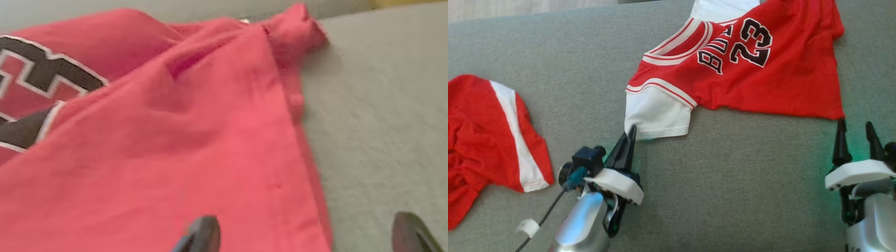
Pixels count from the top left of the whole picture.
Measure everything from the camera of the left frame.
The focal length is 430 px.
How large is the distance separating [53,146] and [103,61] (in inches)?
3.76

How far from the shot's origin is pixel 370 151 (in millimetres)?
196

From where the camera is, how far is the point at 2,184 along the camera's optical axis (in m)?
0.212

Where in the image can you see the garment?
(92, 194)

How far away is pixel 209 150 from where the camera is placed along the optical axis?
213 millimetres

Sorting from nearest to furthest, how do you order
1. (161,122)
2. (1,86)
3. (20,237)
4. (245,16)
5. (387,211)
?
(387,211) < (20,237) < (161,122) < (1,86) < (245,16)

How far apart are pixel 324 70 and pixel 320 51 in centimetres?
2.9

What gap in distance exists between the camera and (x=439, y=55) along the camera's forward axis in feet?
0.884

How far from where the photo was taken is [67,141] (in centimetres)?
22.2

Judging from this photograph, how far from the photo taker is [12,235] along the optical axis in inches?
7.34

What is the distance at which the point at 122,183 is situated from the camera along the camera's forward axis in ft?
0.664

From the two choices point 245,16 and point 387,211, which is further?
point 245,16

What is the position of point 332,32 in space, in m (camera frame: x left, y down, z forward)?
(-0.083, -0.072, 0.333)

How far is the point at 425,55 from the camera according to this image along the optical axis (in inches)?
10.72

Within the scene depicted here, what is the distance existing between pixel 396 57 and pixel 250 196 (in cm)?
15.9

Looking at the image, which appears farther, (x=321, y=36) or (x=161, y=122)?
(x=321, y=36)

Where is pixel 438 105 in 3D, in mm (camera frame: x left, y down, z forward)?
(-116, -13, 220)

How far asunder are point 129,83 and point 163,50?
7.9 cm
